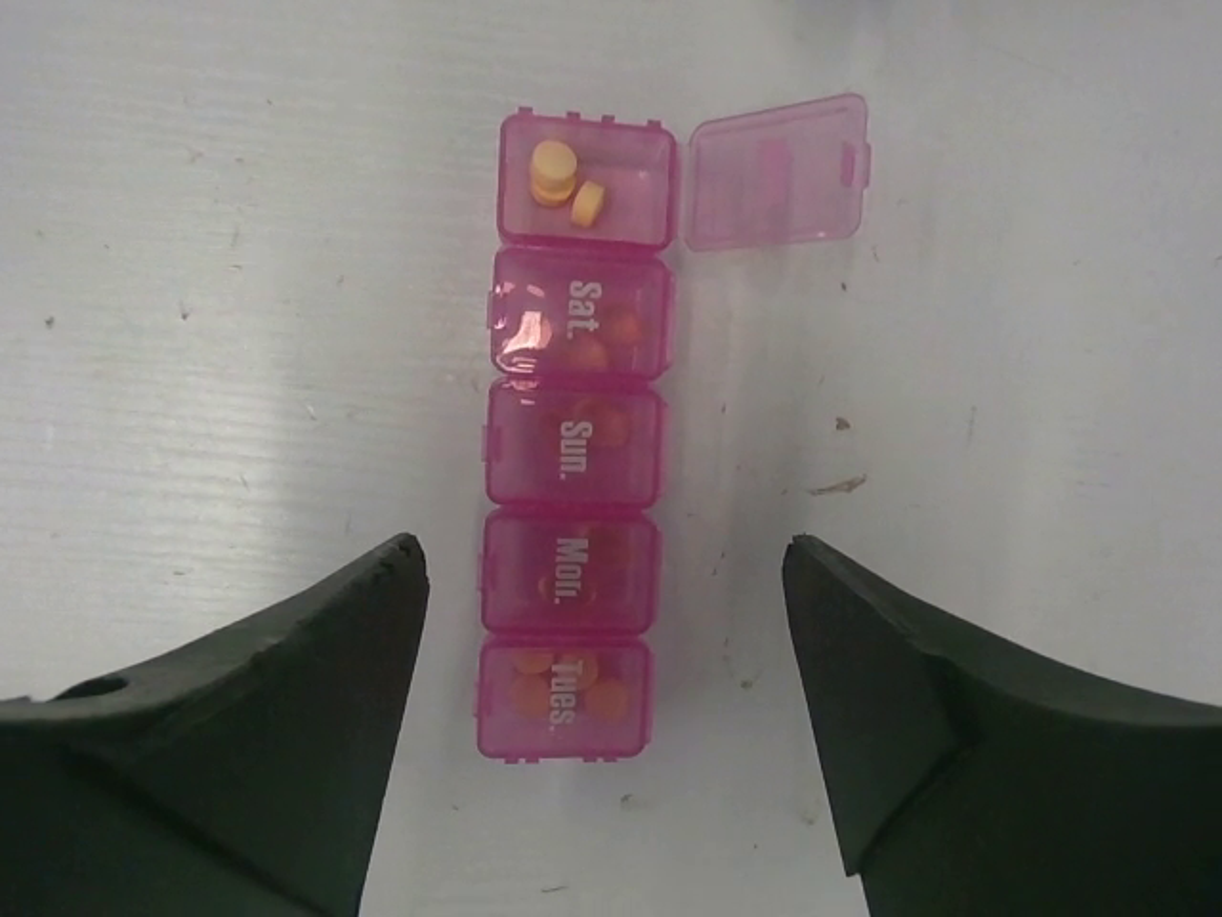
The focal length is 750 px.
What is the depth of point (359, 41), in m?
0.17
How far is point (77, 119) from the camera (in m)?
0.17
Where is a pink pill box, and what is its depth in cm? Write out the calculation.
Location: (554, 698)
Opposite edges: (478, 700), (652, 700)
Span in the image = 652 - 478 = 174 px
True span ~ 3.9 cm
Depth = focal length * true span / span in the image = 750 * 3.9 / 174 = 16.8 cm
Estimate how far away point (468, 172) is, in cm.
17.7
